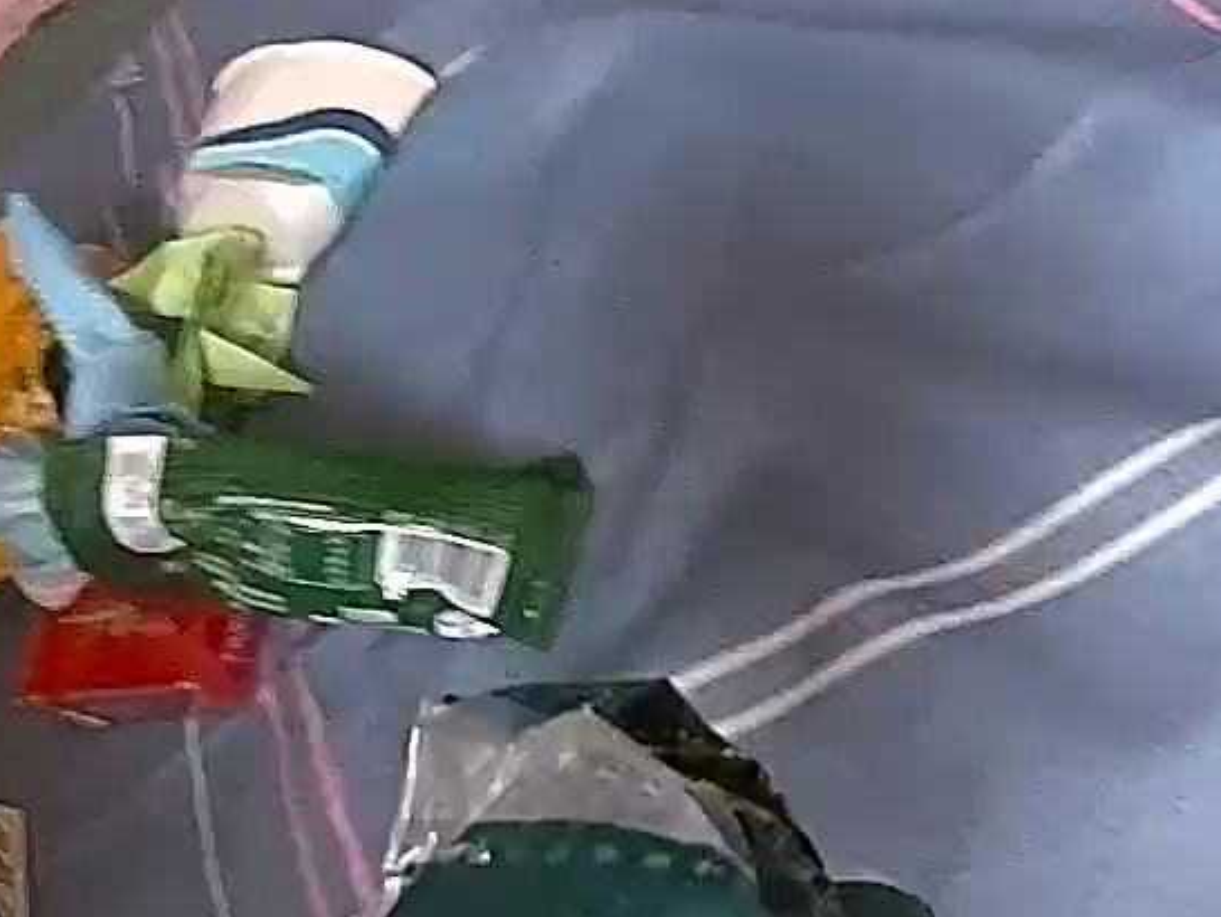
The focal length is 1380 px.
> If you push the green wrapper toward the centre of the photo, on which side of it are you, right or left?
left
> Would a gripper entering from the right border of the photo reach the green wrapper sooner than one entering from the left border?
no
